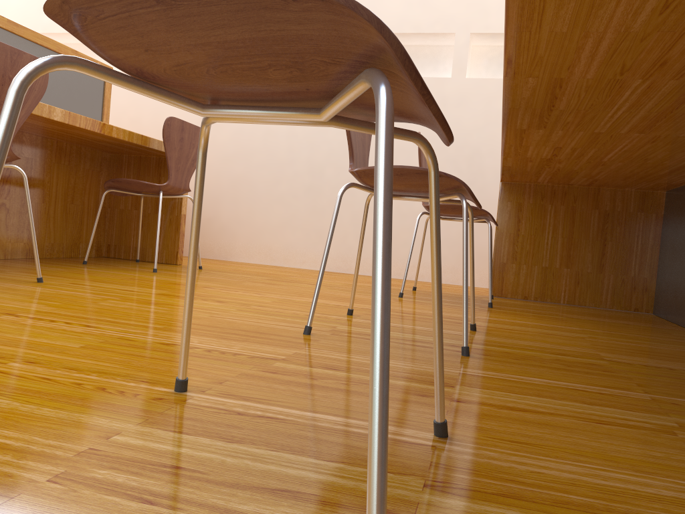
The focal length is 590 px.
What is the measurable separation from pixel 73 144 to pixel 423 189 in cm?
217

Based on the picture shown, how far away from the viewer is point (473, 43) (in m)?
3.62

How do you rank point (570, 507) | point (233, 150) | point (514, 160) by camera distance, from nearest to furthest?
point (570, 507)
point (514, 160)
point (233, 150)

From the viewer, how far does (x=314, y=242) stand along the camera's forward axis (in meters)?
3.71

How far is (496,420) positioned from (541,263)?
2133 mm

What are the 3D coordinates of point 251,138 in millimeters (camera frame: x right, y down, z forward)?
(-581, -757, 3804)

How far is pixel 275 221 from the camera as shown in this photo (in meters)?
3.77

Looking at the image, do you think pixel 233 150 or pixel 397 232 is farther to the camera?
pixel 233 150

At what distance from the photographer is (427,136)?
352 centimetres

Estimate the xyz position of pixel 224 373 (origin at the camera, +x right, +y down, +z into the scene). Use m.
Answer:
(-0.19, 0.18, 0.94)

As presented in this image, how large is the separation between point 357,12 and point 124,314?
47.7 inches

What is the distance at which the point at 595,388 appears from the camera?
1.07 m

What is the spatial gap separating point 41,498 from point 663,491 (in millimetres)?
597

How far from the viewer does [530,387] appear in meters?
1.03

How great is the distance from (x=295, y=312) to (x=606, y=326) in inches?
43.8

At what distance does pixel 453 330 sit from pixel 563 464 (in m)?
0.97

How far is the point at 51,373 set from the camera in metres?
0.85

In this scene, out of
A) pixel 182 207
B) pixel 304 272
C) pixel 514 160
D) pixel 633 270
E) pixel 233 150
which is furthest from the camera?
pixel 233 150

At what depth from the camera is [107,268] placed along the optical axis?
2.55m

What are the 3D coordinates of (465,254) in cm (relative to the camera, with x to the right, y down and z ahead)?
(27, -1, 131)

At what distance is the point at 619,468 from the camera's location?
2.22 feet

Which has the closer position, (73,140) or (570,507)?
(570,507)

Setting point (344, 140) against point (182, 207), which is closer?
point (182, 207)
